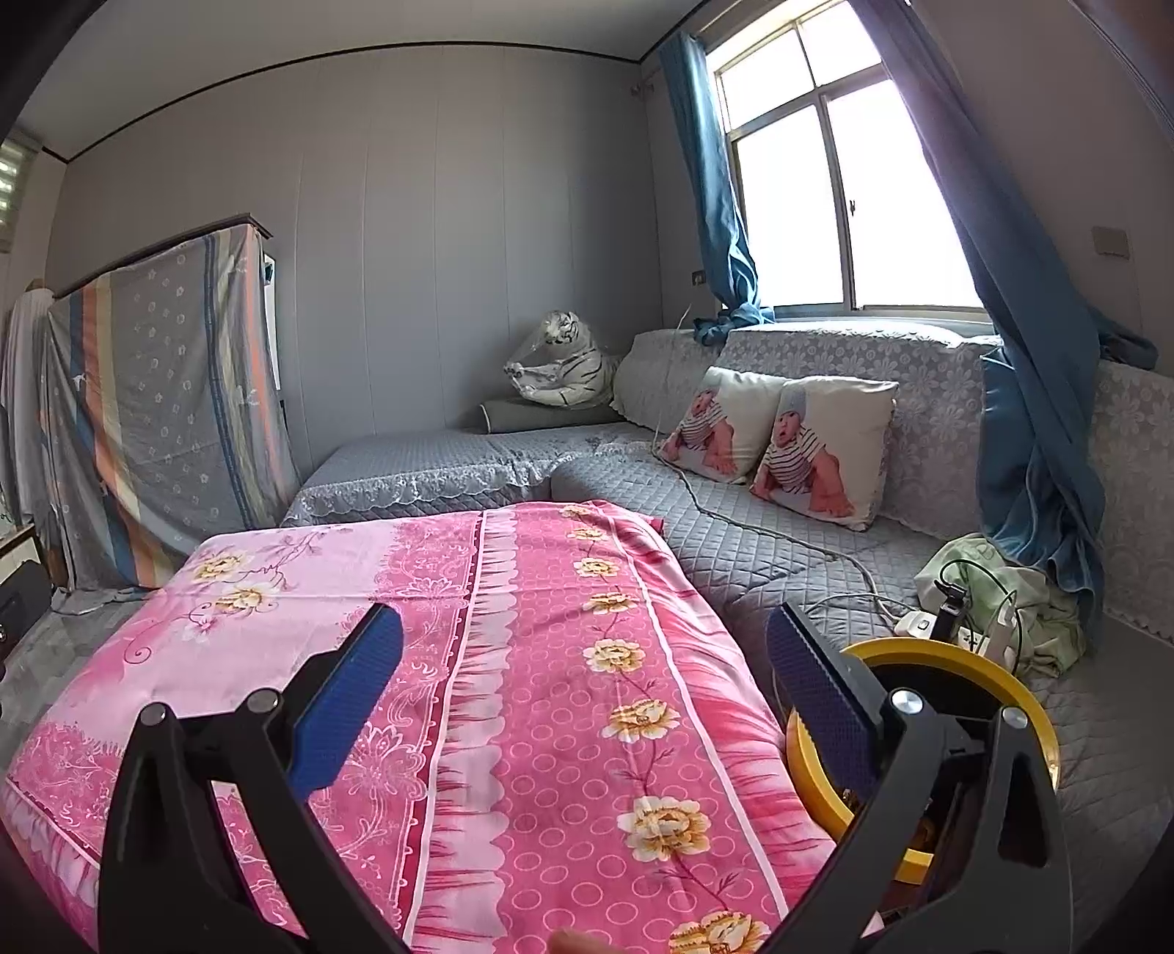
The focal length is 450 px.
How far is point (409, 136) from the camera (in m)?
1.907
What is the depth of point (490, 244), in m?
2.256
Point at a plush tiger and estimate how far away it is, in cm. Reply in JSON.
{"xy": [577, 376], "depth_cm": 233.9}
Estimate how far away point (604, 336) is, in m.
2.605
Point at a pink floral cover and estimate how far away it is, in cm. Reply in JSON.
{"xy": [569, 746], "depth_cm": 26.1}
